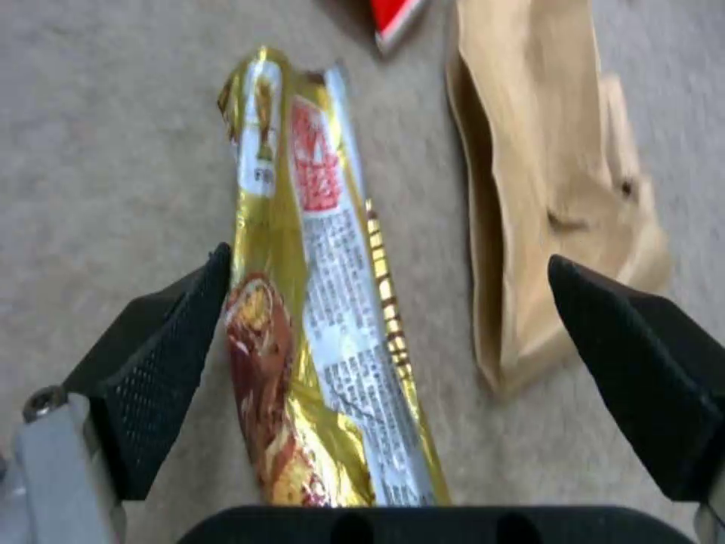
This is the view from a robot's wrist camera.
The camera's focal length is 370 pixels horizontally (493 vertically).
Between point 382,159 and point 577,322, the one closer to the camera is point 577,322.
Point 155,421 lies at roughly 0.080 meters from the camera.
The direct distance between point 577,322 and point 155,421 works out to 0.113 meters.
